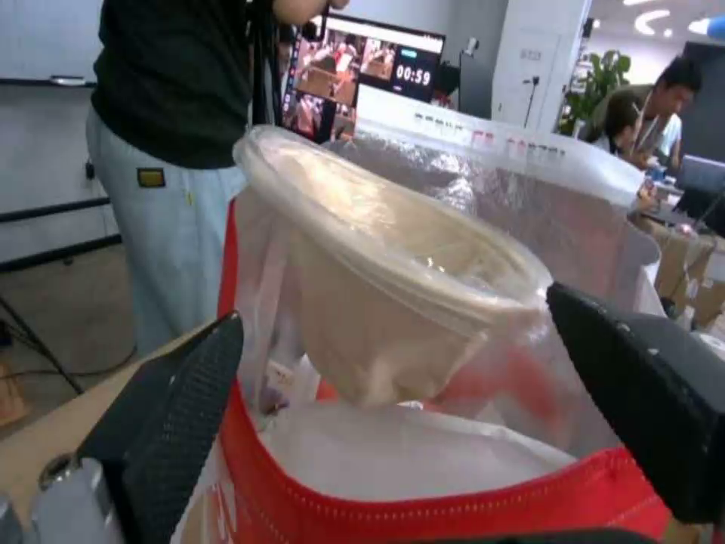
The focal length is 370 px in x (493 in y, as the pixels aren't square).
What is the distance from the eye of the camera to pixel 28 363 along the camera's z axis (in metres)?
1.499

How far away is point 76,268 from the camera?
2.059 metres

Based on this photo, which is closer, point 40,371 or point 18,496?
point 18,496

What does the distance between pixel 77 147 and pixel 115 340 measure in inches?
38.33

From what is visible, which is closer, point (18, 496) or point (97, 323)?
point (18, 496)

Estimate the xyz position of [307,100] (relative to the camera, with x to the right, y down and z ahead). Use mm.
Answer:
(-208, -501, 1401)

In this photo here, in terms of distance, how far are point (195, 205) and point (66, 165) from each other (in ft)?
6.305

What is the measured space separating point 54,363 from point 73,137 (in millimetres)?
1115

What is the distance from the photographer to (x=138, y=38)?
2.087ft

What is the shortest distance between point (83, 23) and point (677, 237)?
3.076 meters

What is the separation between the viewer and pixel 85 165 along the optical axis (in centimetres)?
211.7

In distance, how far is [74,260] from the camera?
211.8 cm

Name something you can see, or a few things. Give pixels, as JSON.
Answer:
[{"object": "foil-lined bag", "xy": [453, 498]}, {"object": "bowl", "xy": [393, 288]}]

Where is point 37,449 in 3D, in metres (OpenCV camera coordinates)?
(-0.297, 0.118, 0.334)

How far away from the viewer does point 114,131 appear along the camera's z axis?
0.692 meters

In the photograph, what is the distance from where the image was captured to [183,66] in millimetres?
659

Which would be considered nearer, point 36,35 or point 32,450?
point 32,450

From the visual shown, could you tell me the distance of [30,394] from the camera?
1.394 m
